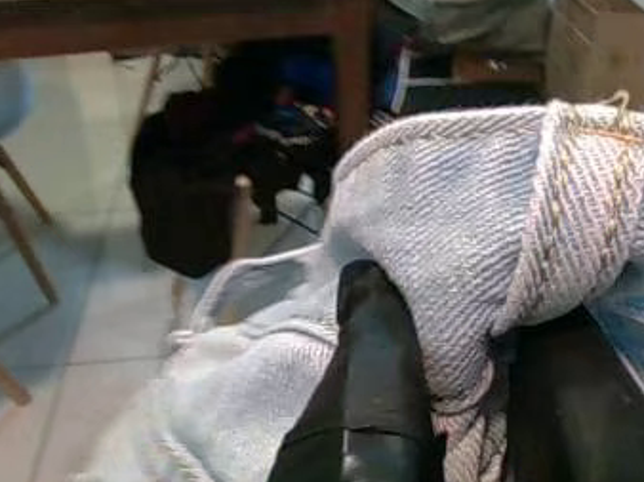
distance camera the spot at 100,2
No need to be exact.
Approx. 33 in.

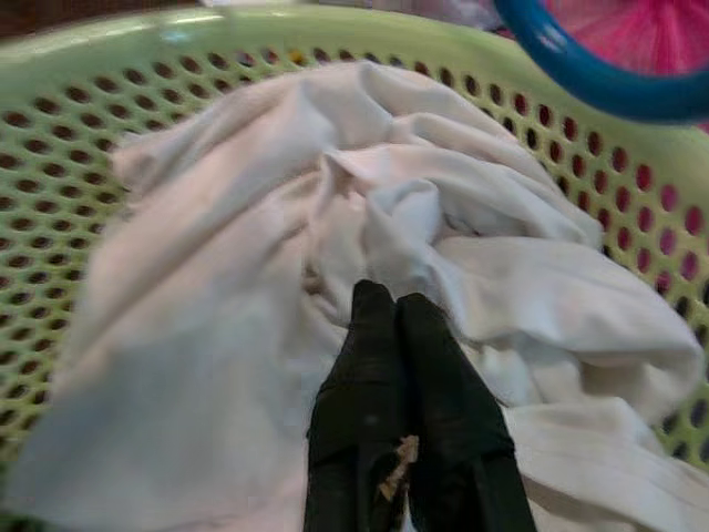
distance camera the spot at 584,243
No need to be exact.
Approx. 7 in.

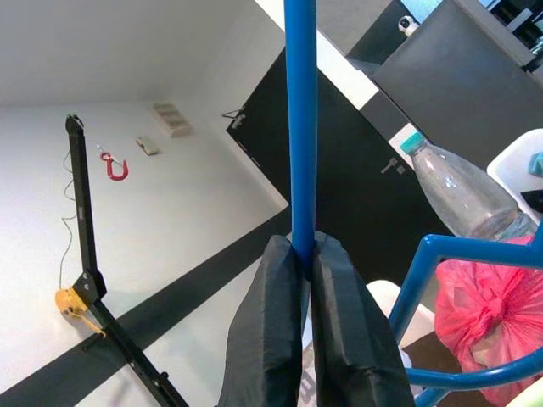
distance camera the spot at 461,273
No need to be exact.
Approx. 12 in.

